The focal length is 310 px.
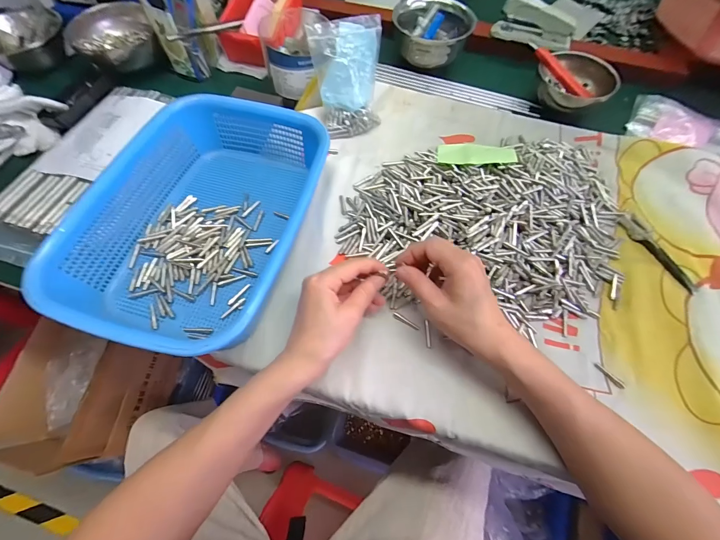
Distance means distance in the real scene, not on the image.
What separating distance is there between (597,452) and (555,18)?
0.587 meters

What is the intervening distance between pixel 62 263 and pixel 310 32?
1.163 ft

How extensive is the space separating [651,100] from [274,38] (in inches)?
22.44

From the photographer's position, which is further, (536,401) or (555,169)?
(555,169)

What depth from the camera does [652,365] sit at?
0.309 m

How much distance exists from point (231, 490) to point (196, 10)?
72.2cm

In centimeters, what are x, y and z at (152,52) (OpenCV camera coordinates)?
(-31.4, -32.9, 47.5)

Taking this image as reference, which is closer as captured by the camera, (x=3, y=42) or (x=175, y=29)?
(x=175, y=29)

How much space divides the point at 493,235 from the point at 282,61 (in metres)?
0.343

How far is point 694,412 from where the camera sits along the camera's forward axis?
28.2 centimetres

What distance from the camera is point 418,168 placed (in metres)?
0.413

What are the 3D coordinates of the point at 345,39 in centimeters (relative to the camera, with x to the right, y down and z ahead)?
(-1.7, -27.7, 37.8)

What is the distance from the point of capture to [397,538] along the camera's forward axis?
416 millimetres

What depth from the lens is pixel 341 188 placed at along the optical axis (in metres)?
0.405

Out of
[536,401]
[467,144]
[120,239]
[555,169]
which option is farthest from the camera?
[467,144]

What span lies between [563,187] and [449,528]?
0.462m

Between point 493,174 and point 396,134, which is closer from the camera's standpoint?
point 493,174

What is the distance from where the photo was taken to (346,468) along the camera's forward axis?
919 mm

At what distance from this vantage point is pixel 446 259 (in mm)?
261

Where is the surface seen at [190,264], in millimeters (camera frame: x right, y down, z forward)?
(-186, -6, 345)

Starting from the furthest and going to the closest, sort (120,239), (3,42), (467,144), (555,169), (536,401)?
(3,42) → (467,144) → (555,169) → (120,239) → (536,401)

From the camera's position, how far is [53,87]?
0.535 metres

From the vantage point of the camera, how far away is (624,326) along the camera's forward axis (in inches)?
12.68
